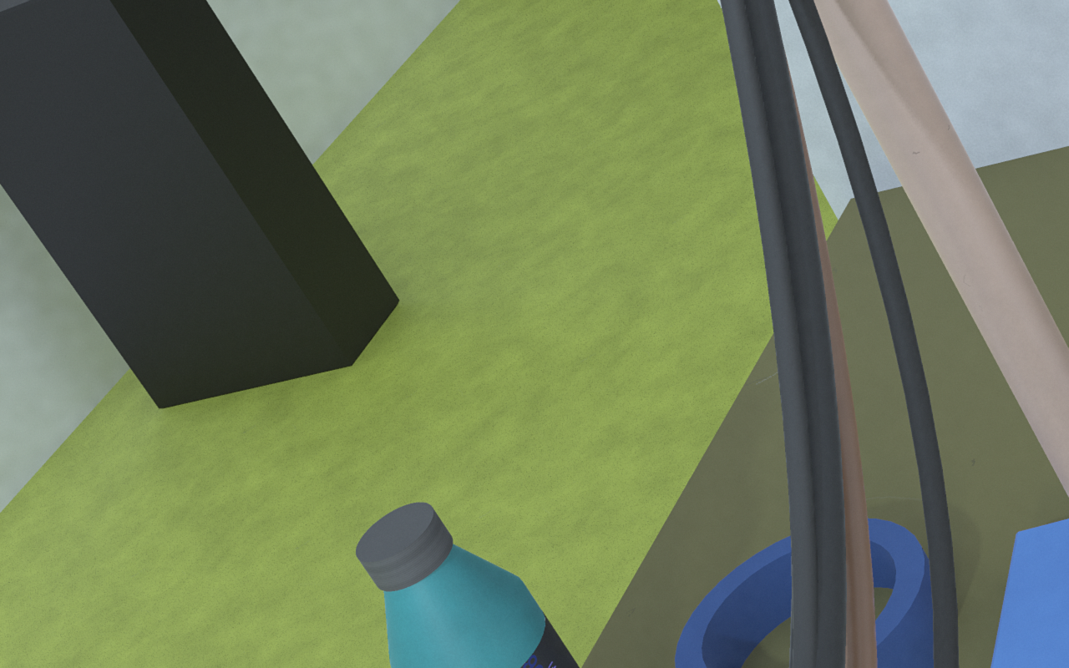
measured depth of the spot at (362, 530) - 2.92 meters
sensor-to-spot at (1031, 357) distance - 0.78 meters
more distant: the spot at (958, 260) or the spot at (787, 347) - The spot at (958, 260)
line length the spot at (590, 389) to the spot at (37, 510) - 0.93 meters
